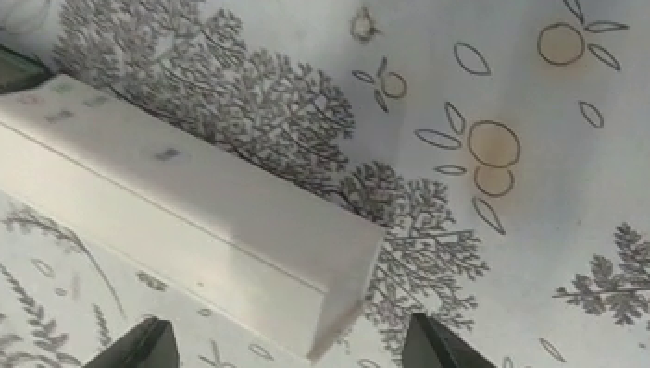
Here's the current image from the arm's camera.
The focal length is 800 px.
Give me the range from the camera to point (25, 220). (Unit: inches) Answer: roughly 9.7 inches
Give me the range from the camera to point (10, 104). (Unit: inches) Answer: roughly 7.7 inches
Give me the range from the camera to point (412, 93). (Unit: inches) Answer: roughly 6.8 inches
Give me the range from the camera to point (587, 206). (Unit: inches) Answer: roughly 6.4 inches
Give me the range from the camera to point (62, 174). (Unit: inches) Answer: roughly 7.4 inches
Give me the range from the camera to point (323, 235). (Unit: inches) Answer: roughly 7.0 inches
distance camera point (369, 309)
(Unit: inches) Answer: roughly 7.7 inches
